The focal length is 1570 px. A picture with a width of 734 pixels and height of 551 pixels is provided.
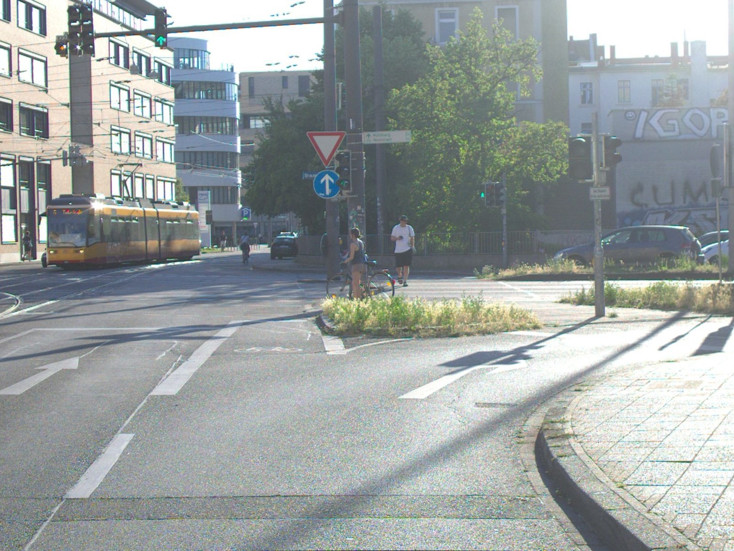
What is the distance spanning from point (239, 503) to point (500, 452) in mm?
2781

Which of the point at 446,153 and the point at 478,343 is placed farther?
the point at 446,153

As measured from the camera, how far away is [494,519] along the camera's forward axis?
28.3ft

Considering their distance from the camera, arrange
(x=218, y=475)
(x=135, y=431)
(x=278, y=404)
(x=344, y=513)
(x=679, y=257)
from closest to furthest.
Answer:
(x=344, y=513) < (x=218, y=475) < (x=135, y=431) < (x=278, y=404) < (x=679, y=257)

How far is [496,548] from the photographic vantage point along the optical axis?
7824mm

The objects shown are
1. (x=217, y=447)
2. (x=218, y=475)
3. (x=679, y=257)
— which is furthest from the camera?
(x=679, y=257)

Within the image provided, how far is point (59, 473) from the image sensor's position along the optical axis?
10155mm

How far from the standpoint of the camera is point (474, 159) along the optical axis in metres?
61.0

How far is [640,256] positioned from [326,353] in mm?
24726

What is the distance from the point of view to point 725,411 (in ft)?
40.8

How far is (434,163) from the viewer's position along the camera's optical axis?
60778mm

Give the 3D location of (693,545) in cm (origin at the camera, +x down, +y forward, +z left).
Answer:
(123, 721, -150)

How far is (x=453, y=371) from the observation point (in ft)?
57.3

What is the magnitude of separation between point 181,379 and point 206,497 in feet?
24.5

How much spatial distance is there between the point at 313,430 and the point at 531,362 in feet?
21.6

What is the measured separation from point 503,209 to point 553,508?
49966mm

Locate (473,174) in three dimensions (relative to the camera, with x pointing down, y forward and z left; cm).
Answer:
(-386, 6057, -411)

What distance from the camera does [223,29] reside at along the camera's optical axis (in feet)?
111

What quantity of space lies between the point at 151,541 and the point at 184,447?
338 cm

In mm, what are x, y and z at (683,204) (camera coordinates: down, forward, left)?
(-3022, 66885, -13500)

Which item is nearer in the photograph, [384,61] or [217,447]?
[217,447]

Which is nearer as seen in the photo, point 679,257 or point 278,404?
point 278,404

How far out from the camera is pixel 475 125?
192ft
